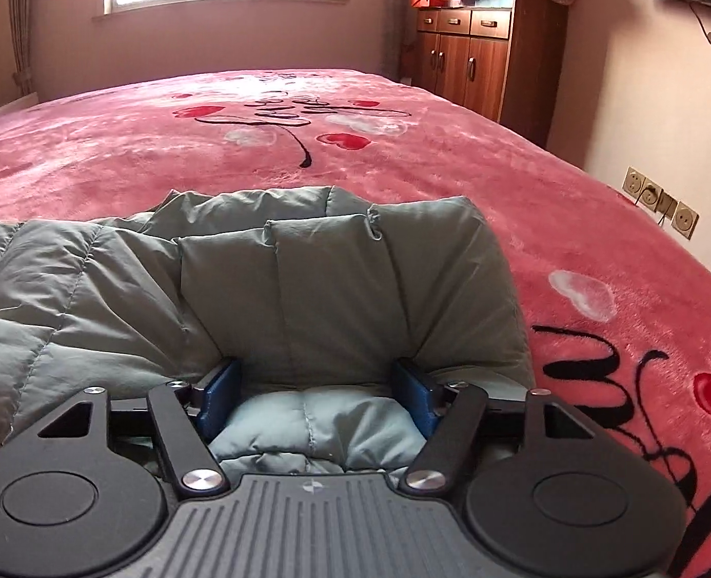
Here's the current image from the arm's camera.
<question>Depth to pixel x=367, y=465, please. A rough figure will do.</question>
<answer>10 cm.</answer>
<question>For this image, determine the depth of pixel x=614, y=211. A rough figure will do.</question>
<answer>36 cm.</answer>
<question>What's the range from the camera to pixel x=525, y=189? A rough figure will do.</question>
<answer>37 cm.</answer>
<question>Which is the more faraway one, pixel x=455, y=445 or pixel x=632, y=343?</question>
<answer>Pixel x=632, y=343.</answer>
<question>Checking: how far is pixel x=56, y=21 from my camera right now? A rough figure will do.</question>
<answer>135 cm.</answer>
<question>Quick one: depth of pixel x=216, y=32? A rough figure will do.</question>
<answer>183 cm.</answer>
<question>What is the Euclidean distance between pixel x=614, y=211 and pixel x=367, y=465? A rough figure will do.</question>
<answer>42 cm.</answer>
